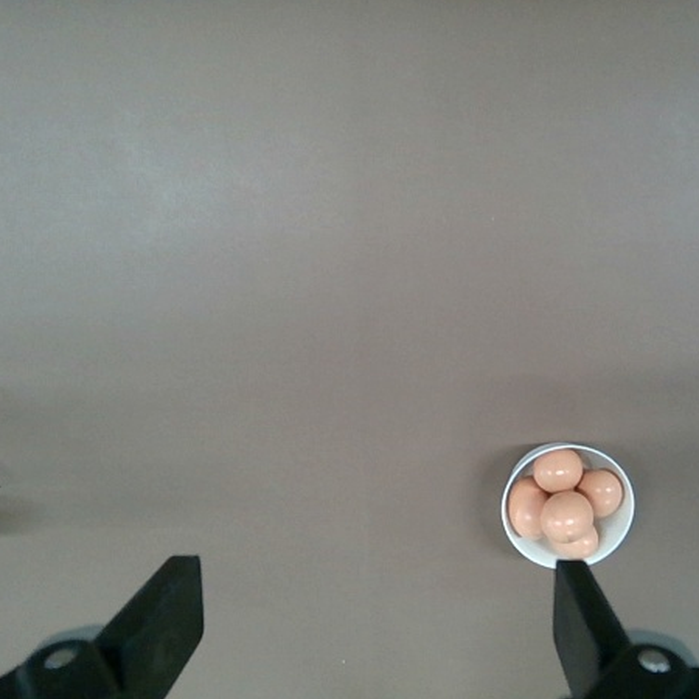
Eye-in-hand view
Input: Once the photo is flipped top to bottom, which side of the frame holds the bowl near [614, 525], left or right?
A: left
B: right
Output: B: right
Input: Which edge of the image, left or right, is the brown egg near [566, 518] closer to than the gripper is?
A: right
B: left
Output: A: right
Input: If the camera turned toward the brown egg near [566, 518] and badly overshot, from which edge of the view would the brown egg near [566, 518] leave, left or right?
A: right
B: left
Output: B: left
